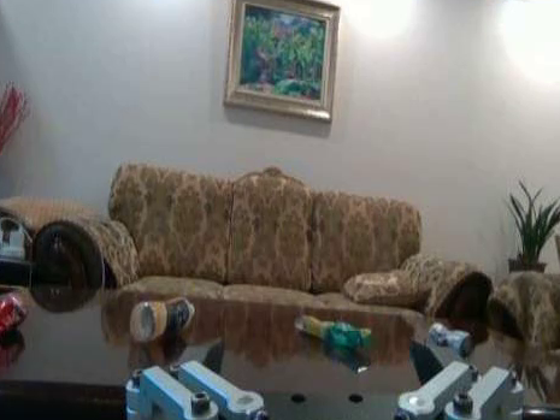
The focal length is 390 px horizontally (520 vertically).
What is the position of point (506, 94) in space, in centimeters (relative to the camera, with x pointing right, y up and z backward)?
(183.9, 70.4, -310.1)

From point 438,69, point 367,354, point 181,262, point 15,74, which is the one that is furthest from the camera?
point 438,69

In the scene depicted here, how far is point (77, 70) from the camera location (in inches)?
108.11

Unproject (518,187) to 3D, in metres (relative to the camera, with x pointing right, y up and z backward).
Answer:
(1.952, 0.140, -3.107)

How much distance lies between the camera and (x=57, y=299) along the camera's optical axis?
1.208 meters

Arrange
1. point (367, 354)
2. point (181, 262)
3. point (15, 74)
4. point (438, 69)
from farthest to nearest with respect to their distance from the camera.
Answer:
point (438, 69) → point (15, 74) → point (181, 262) → point (367, 354)

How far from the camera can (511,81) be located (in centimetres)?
311.0

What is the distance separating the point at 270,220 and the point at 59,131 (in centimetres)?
151.3

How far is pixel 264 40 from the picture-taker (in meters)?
2.889

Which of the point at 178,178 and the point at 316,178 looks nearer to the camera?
the point at 178,178

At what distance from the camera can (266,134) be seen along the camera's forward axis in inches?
114.01

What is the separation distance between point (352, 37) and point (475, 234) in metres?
1.509

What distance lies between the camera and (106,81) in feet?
9.084

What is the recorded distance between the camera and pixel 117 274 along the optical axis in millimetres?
1950

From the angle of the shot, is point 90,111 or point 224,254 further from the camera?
point 90,111

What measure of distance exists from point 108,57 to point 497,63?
2.967 m

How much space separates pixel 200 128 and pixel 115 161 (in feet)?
2.000

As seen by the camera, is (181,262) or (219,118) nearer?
(181,262)

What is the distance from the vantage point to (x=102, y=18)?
2.775 meters

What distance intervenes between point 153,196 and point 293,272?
0.948 meters

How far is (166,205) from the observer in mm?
2491

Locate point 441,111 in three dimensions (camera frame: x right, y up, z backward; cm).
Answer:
(127.0, 58.1, -303.3)

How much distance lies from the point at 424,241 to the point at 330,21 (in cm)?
145.1
